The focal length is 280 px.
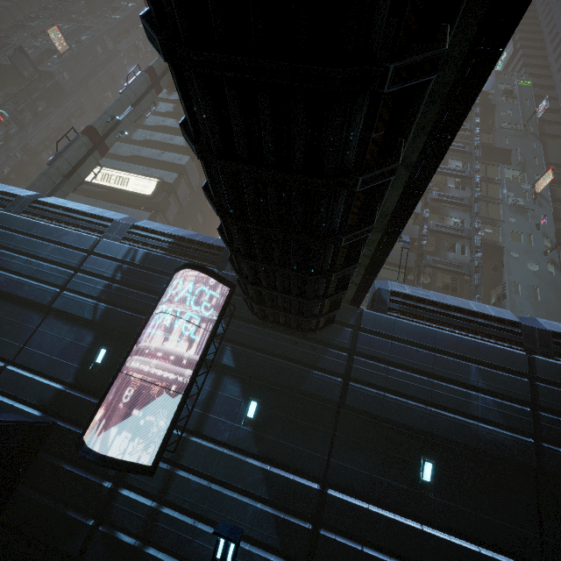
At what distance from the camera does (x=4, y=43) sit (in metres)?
47.9

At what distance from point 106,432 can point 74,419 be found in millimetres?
1273

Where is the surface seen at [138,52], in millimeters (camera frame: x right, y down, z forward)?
(-27596, -44239, 54344)

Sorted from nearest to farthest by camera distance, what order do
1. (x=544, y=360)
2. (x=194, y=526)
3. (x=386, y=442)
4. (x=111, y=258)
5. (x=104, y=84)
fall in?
(x=194, y=526)
(x=386, y=442)
(x=544, y=360)
(x=111, y=258)
(x=104, y=84)

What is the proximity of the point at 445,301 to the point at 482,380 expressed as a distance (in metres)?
3.31

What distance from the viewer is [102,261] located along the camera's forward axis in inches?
485

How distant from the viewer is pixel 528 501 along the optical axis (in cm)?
815

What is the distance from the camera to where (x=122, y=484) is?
8648mm

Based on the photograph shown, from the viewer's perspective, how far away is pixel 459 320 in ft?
37.0

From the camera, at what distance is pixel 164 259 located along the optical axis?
484 inches

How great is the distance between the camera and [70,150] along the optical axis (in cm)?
2034

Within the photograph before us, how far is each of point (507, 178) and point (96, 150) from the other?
40.9m

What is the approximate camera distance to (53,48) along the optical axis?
151 ft

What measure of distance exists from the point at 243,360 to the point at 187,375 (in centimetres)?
210

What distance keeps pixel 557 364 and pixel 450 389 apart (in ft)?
12.9

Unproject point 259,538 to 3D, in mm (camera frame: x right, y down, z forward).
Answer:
(-596, 7168, 7789)

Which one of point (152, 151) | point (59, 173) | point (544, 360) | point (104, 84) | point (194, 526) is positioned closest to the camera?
point (194, 526)

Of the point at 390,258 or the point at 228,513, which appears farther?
the point at 390,258

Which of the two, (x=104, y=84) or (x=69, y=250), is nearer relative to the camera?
(x=69, y=250)

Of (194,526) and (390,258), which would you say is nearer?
(194,526)

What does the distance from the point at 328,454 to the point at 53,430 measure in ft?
29.7

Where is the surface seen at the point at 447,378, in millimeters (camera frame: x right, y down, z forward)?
(5730, 3354, 9625)

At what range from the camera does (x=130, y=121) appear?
80.8 feet
